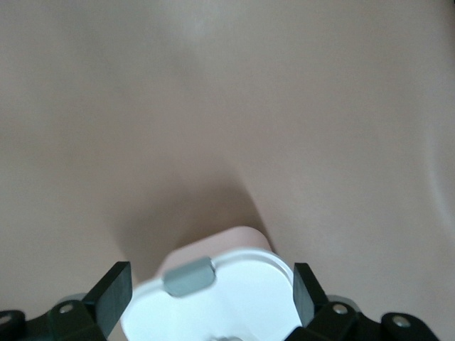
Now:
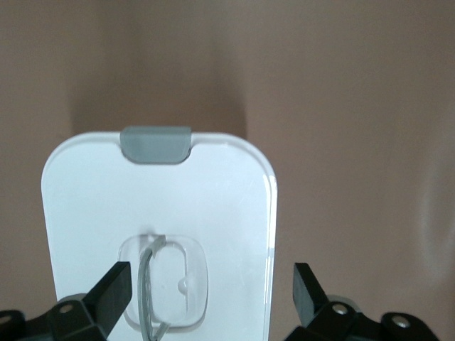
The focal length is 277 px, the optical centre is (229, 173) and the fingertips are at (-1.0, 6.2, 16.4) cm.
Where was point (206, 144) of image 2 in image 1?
[226, 265]
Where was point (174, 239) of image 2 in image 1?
[233, 336]
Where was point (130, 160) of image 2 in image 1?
[177, 297]
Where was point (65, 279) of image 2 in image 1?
out of view
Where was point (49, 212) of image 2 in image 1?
out of view
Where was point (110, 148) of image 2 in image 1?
[160, 295]
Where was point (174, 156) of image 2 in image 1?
[206, 281]
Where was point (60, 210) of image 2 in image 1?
out of view
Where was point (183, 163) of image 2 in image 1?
[213, 283]
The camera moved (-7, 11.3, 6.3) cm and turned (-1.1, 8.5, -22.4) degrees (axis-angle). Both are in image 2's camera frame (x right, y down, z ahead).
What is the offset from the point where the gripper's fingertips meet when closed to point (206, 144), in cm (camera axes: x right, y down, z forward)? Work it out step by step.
Match in image 1: (226, 265)
Lens distortion: small
Corrected for the turn = (226, 265) rotated by (1.1, -8.5, 22.4) degrees = (151, 245)
Shift in y = 245 - 144 = 101 px
Pixels from centre = 245 - 173 = 72 px
Depth = (focal length × move down - pixels from centre × move ahead) / shift = (277 × 11.3 - 72 × 6.3) / 101 = (3130.1 - 453.6) / 101 = 2676.5 / 101 = 26.5 cm
Right of the camera = (x - centre x) × depth / focal length = (206 - 229) × 26.5 / 277 = -2.2 cm
Down from the camera = (y - centre y) × depth / focal length = (144 - 173) × 26.5 / 277 = -2.8 cm
Offset = (right, down, depth) - fingertips = (-2.2, -2.8, 26.5) - (-1.0, 6.2, 16.4) = (-1.2, -9.0, 10.1) cm
Between the fingers? no
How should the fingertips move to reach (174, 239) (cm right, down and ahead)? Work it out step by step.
Match in image 1: (233, 336)
Lens distortion: small
Corrected for the turn = (233, 336) rotated by (1.1, -8.5, 22.4) degrees = (130, 314)
Shift in y = 314 - 239 = 75 px
Pixels from centre = 314 - 173 = 141 px
Depth = (focal length × move down - pixels from centre × move ahead) / shift = (277 × 11.3 - 141 × 6.3) / 75 = (3130.1 - 888.3) / 75 = 2241.8 / 75 = 29.9 cm
Right of the camera = (x - centre x) × depth / focal length = (174 - 229) × 29.9 / 277 = -5.9 cm
Down from the camera = (y - centre y) × depth / focal length = (239 - 173) × 29.9 / 277 = 7.1 cm
Offset = (right, down, depth) - fingertips = (-5.9, 7.1, 29.9) - (-1.0, 6.2, 16.4) = (-4.9, 0.9, 13.5) cm
Between the fingers? no
